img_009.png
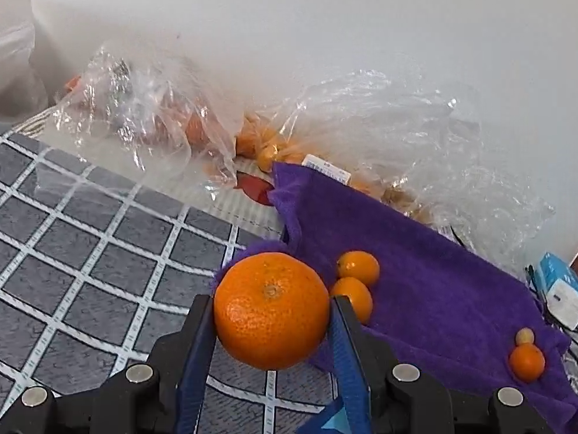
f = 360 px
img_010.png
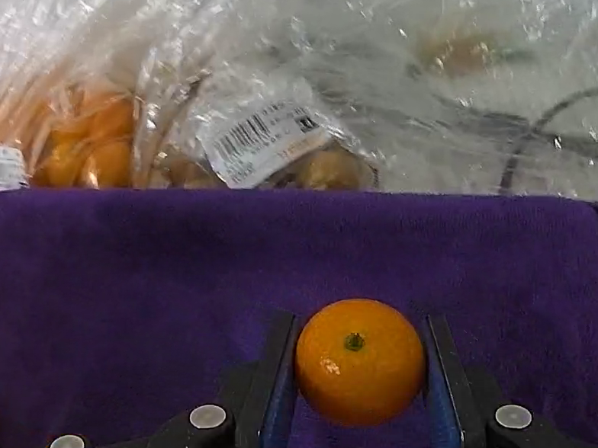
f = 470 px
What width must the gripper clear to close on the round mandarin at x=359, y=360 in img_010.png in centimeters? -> 2.8cm
